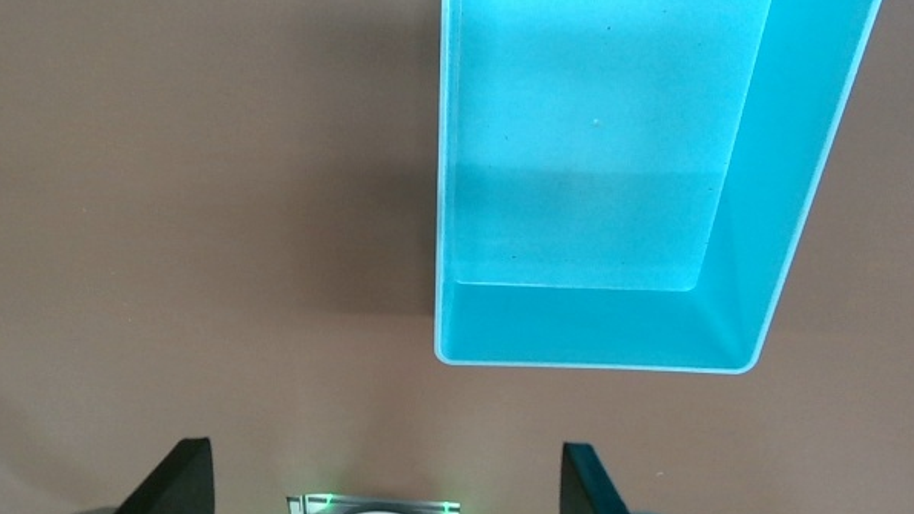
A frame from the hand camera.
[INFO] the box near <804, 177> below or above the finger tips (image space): above
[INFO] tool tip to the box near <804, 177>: 34.7 cm
